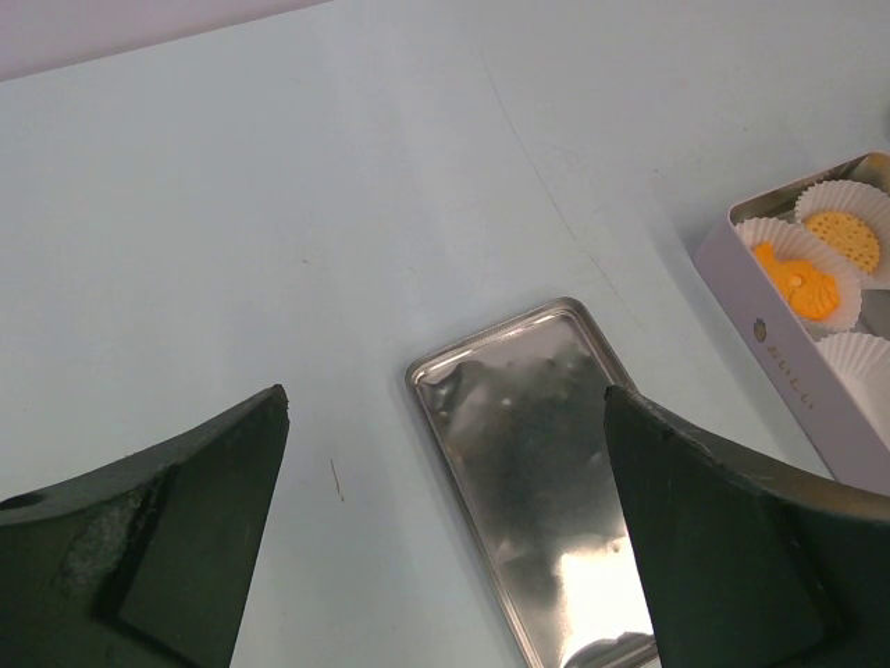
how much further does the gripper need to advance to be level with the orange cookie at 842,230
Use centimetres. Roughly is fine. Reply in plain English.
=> The fingertips would draw level with the orange cookie at 842,230 after a forward move of 19 centimeters.
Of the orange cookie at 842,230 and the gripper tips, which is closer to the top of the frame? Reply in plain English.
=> The orange cookie at 842,230 is nearer the top of the frame than the gripper tips.
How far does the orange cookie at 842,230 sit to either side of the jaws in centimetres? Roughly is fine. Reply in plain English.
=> The arm's lateral step to align the jaws with the orange cookie at 842,230 is 25 centimeters to the right.
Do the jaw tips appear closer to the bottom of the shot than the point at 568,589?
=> No.
